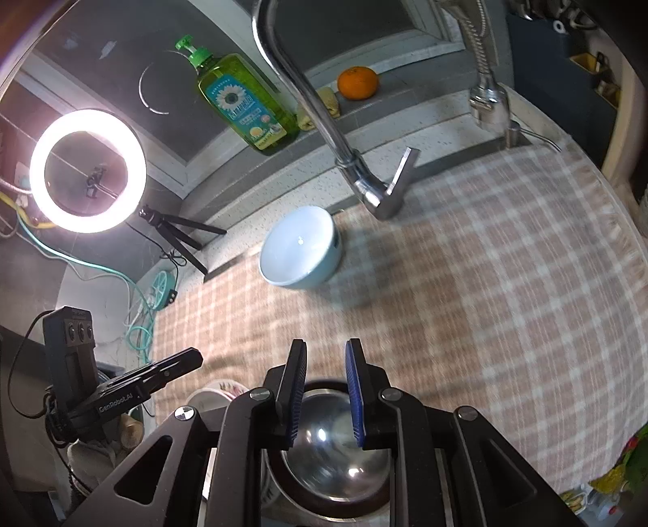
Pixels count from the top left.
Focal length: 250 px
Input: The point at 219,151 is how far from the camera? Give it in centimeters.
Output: approx. 48.8 centimeters
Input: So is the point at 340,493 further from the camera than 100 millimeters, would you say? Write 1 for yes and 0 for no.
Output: 1
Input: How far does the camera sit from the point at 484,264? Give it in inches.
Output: approx. 9.1 inches
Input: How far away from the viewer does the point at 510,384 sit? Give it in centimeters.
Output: approx. 18.1 centimeters
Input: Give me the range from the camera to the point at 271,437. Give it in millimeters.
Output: approx. 64 millimeters
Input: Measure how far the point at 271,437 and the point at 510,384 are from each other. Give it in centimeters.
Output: approx. 23.6 centimeters
